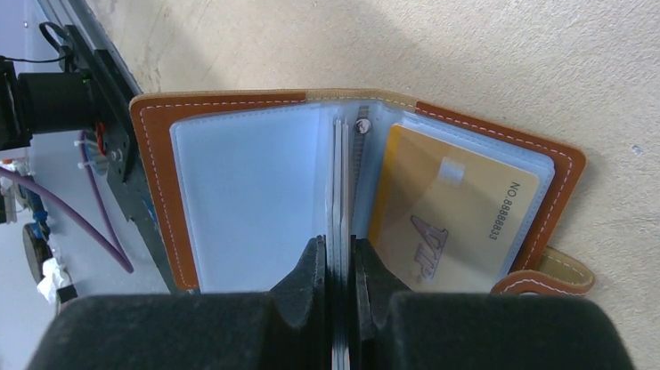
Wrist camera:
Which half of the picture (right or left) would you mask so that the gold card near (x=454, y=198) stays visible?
left
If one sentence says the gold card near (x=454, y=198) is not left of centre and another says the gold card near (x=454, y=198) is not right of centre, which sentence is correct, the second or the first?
the first
